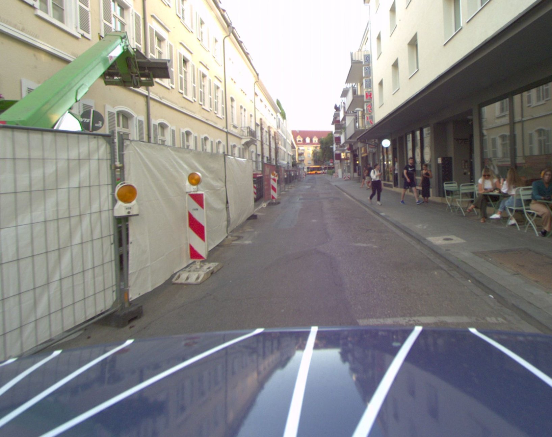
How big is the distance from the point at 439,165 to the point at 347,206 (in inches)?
166

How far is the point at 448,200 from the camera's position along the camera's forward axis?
893 centimetres

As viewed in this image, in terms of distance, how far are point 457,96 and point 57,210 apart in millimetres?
9093

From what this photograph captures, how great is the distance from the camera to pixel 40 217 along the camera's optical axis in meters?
2.91

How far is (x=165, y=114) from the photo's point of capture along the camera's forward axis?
1456 centimetres

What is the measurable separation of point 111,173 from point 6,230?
951 millimetres

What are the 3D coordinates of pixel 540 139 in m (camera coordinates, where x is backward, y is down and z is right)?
(-7.60, -2.16, 7.49)

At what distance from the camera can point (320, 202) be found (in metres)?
15.5

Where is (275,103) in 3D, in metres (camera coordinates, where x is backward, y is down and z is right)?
(-50.43, -19.46, 0.07)

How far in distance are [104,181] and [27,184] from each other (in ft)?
2.13

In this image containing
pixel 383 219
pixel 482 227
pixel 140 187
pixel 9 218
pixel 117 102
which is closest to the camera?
pixel 9 218

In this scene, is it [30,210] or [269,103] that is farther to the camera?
[269,103]

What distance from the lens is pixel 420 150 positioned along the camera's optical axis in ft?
41.2

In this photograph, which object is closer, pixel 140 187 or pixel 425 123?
pixel 140 187

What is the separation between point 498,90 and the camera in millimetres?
6697

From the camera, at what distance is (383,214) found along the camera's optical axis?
10.2 metres

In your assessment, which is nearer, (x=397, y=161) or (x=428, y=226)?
(x=428, y=226)

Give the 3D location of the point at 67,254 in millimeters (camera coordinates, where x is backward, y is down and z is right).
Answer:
(-3159, 299, -1869)

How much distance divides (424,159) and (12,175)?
519 inches

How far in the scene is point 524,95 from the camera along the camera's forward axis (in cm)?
590

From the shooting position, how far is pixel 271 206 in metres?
14.8

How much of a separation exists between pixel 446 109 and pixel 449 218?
13.6ft

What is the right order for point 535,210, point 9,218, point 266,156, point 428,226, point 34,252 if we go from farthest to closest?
point 266,156, point 428,226, point 535,210, point 34,252, point 9,218
